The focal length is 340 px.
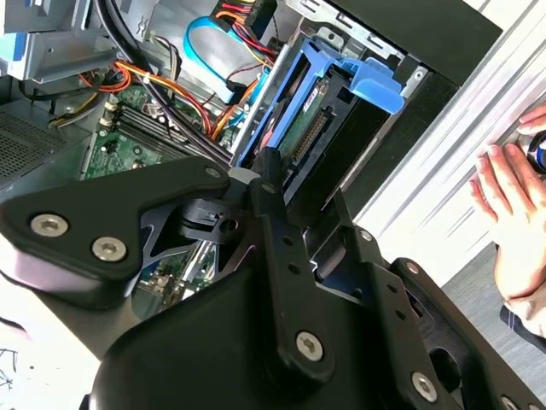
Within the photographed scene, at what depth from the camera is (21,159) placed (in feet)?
1.052

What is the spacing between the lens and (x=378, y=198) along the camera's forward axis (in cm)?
43.9

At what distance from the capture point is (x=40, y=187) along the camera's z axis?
34.9 cm

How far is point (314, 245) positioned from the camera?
138 mm

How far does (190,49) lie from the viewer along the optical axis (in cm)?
20.8

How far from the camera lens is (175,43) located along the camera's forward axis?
0.362 meters

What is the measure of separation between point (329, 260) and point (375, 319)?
0.045m

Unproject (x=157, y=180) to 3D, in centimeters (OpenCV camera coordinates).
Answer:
(-3.1, -0.6, 9.2)

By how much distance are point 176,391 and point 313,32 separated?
0.211 metres

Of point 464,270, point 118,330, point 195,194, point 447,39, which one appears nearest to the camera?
point 118,330

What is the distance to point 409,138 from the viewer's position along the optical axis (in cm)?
22.0

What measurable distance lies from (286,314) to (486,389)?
0.054 m

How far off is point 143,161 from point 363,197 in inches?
11.29

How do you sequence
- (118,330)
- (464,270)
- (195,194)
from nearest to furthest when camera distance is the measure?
(118,330), (195,194), (464,270)

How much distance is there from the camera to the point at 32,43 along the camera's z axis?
22.3 centimetres

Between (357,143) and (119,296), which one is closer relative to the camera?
(119,296)

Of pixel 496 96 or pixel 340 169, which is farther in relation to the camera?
pixel 496 96

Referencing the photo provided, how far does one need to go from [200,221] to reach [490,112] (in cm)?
39.9

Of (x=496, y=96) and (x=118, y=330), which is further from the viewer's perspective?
(x=496, y=96)

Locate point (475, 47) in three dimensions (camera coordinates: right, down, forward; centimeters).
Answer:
(11.7, -8.9, 19.2)

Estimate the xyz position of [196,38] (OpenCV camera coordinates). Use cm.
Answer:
(-8.1, -17.5, 35.9)

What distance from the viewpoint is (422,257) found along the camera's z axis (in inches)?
18.86

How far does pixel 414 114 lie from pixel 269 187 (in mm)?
143
